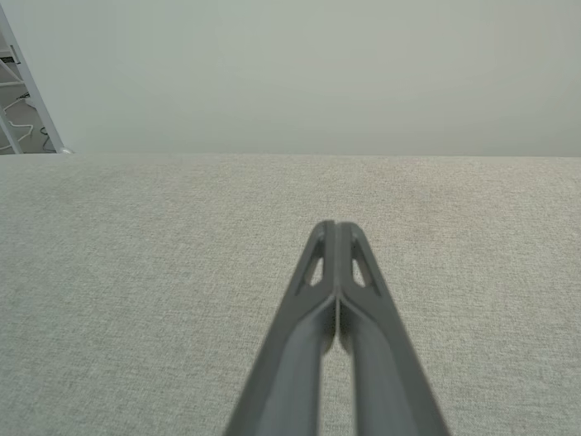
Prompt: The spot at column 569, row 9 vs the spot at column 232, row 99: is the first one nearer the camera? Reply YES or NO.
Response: YES

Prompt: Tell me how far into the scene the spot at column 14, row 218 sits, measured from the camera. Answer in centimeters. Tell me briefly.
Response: Approximately 41.3 centimetres.

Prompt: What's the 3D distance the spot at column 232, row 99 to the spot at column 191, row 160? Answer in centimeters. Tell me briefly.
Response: I get 24.3 centimetres.

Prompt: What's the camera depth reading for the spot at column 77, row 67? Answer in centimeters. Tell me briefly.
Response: It's roughly 76.2 centimetres from the lens.

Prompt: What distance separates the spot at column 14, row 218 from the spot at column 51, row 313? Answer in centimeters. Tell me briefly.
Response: Roughly 16.8 centimetres in a straight line.

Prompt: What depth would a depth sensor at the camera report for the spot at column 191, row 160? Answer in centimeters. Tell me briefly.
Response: Looks like 50.1 centimetres.

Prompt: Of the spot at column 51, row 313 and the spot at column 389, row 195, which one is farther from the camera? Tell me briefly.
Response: Farther: the spot at column 389, row 195

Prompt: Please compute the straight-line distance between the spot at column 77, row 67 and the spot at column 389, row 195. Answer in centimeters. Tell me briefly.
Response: They're about 67.3 centimetres apart.

